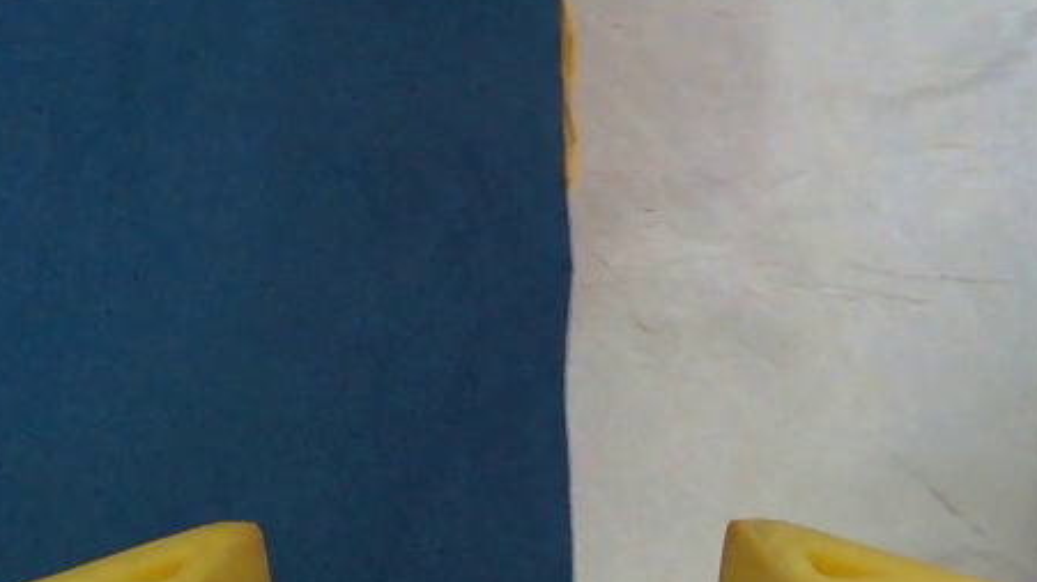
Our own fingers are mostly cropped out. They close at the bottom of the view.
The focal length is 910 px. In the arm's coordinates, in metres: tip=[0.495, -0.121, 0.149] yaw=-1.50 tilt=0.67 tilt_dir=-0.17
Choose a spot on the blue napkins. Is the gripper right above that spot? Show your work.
Blue napkins: at (155, 182)
Going straight down, the gripper lands at: (419, 501)
Offset right in the picture ≈ -0.051 m
Offset up in the picture ≈ 0.060 m
Picture right, in the arm's axes = (cos(yaw), sin(yaw)) = (cos(-1.50), sin(-1.50)) = (0.071, -0.997)
Picture up, in the arm's axes = (-sin(yaw), cos(yaw)) = (0.997, 0.071)
Move = offset right · picture right + offset up · picture up = -0.051 · (0.071, -0.997) + 0.060 · (0.997, 0.071) = (0.056, 0.055) m
Goal = tip + move = (0.495, -0.121) + (0.056, 0.055) = (0.551, -0.066) m
Distance to move = √(0.056² + 0.055²) = 0.078 m
Lined up (within 0.02 m)? 0.078 ≥ 0.02, so no
